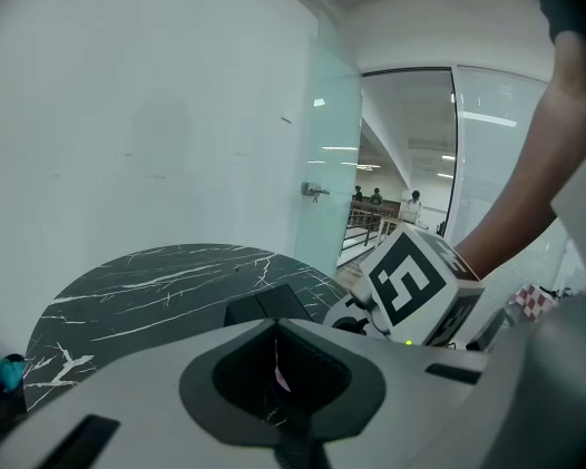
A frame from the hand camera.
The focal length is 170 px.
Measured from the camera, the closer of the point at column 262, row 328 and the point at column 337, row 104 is the point at column 262, row 328.
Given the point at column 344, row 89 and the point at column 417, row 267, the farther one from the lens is the point at column 344, row 89.
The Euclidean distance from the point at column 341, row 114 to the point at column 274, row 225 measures 110 cm.
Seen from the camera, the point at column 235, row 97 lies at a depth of 65 cm.
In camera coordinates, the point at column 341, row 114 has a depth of 122 cm.
